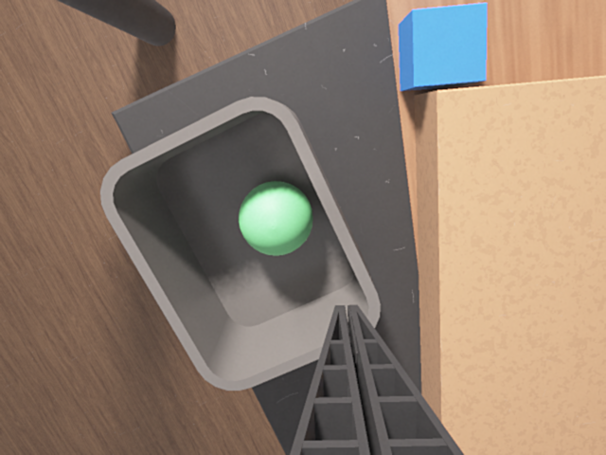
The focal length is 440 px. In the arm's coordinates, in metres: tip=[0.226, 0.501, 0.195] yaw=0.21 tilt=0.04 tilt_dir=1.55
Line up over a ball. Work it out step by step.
Ball: pixel (276, 218)
Going straight down, the gripper lands at: (331, 242)
Gap right in the picture: about -0.030 m
Gap up in the picture: about 0.025 m
Picture right, in the arm's axes = (cos(yaw), sin(yaw)) = (cos(0.21), sin(0.21)) = (0.978, 0.208)
Picture up, in the arm's axes = (-sin(yaw), cos(yaw)) = (-0.208, 0.978)
Move = gap right * picture right + gap up * picture up = -0.030 * (0.978, 0.208) + 0.025 * (-0.208, 0.978) = (-0.035, 0.018) m
New position = tip + move = (0.226, 0.501) + (-0.035, 0.018) = (0.191, 0.519) m
Distance to move = sqrt((-0.035)^2 + 0.018^2) = 0.039 m
Lined up to begin with (within 0.02 m)? 0.039 >= 0.02, so no
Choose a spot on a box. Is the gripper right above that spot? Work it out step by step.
Box: pixel (514, 264)
Going straight down, the gripper lands at: (331, 242)
Gap right in the picture: about 0.088 m
Gap up in the picture: about -0.002 m
Picture right, in the arm's axes = (cos(yaw), sin(yaw)) = (cos(0.21), sin(0.21)) = (0.978, 0.208)
Picture up, in the arm's axes = (-sin(yaw), cos(yaw)) = (-0.208, 0.978)
Move = gap right * picture right + gap up * picture up = 0.088 * (0.978, 0.208) + (-0.002) * (-0.208, 0.978) = (0.086, 0.016) m
New position = tip + move = (0.226, 0.501) + (0.086, 0.016) = (0.312, 0.517) m
Distance to move = sqrt(0.086^2 + 0.016^2) = 0.087 m
Lined up (within 0.02 m)? 0.087 >= 0.02, so no
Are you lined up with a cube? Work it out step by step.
Cube: pixel (443, 46)
Going straight down, the gripper lands at: (331, 242)
Gap right in the picture: about 0.053 m
Gap up in the picture: about 0.101 m
Picture right, in the arm's axes = (cos(yaw), sin(yaw)) = (cos(0.21), sin(0.21)) = (0.978, 0.208)
Picture up, in the arm's axes = (-sin(yaw), cos(yaw)) = (-0.208, 0.978)
Move = gap right * picture right + gap up * picture up = 0.053 * (0.978, 0.208) + 0.101 * (-0.208, 0.978) = (0.031, 0.110) m
New position = tip + move = (0.226, 0.501) + (0.031, 0.110) = (0.257, 0.611) m
Distance to move = sqrt(0.031^2 + 0.110^2) = 0.114 m
Lined up (within 0.02 m)? 0.114 >= 0.02, so no
